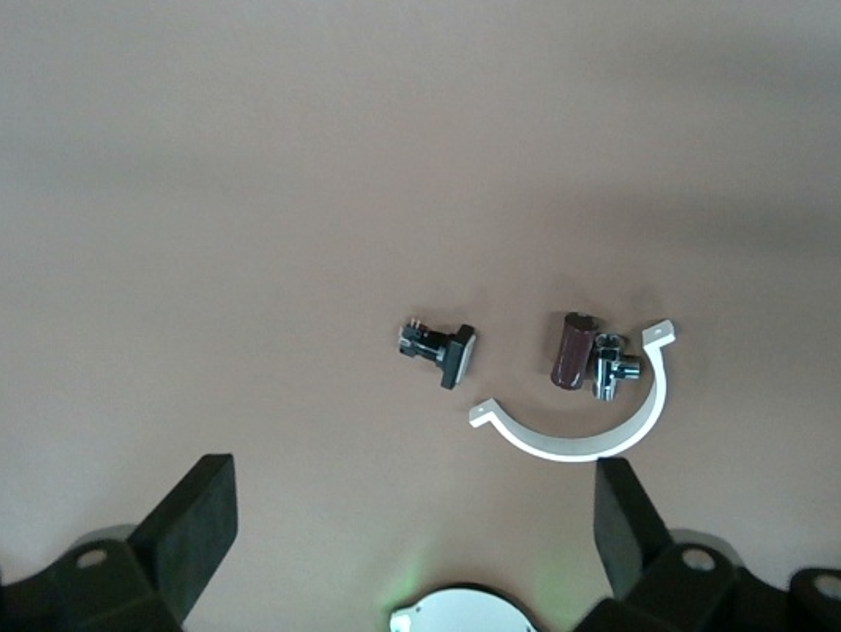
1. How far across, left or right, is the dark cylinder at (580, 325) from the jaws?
right by 11.5 cm
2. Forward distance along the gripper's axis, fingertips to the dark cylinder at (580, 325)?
34.2 cm
